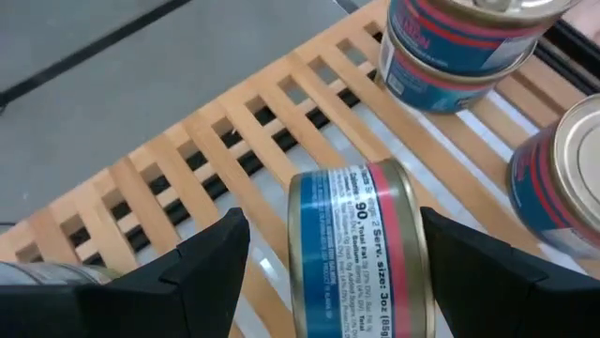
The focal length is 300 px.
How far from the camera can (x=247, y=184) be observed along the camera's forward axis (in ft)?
0.595

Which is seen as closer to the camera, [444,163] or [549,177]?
[549,177]

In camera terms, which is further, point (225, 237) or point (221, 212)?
point (221, 212)

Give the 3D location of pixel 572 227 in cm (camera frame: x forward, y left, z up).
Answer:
(15.0, -13.5, -2.8)

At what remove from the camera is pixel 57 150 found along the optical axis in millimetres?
1072

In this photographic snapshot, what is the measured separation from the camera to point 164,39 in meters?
1.234

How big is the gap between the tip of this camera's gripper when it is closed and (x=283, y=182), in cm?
7.6

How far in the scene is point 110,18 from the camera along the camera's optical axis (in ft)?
4.254

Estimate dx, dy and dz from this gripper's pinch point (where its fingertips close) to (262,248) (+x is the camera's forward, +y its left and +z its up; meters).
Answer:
(0.066, 0.033, -0.025)

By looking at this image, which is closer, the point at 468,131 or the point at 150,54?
the point at 468,131

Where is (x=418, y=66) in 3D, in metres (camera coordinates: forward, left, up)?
(0.165, -0.063, 0.058)

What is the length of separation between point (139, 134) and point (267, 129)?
1061 mm

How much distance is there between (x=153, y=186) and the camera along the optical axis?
0.191m

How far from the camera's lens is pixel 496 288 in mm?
66

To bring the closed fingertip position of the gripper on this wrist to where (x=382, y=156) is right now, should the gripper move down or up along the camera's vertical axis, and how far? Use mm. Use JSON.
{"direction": "up", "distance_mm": 29}

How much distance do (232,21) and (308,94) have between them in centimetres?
124.0

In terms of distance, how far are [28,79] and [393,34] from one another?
1.537 m

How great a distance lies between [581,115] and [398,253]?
0.463ft

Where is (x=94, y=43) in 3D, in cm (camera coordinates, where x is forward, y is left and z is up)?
(122.9, 85.4, 52.5)

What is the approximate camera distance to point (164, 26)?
4.105 feet

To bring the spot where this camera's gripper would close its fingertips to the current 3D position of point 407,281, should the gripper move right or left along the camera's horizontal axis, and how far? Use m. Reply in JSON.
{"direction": "right", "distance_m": 0.020}

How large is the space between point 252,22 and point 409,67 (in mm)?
1249

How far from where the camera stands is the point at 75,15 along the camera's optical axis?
4.257 ft

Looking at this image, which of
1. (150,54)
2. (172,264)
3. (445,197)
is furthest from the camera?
(150,54)

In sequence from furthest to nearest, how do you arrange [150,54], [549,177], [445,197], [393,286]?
[150,54], [445,197], [549,177], [393,286]

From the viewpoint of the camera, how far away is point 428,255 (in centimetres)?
9.3

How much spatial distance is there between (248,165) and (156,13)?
1391 millimetres
